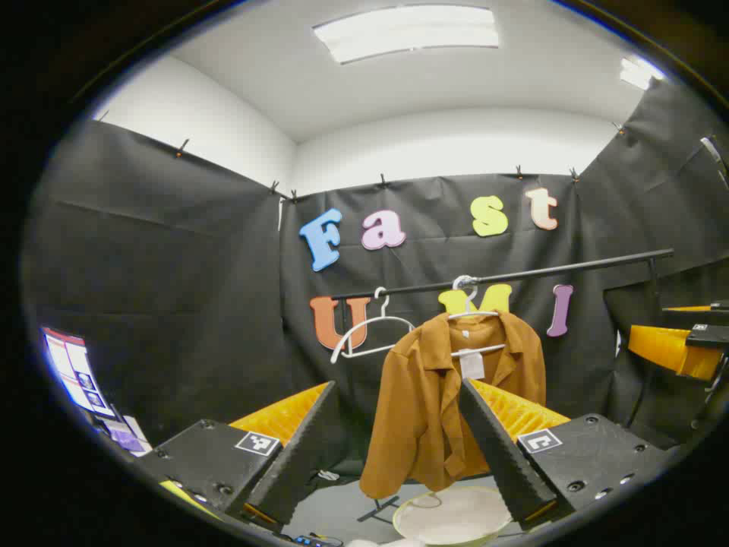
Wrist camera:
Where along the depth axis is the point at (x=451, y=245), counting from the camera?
The camera is 1.09 m from the point at (x=451, y=245).

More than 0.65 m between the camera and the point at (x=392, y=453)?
No.

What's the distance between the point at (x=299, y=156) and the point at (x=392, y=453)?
~2.52 m

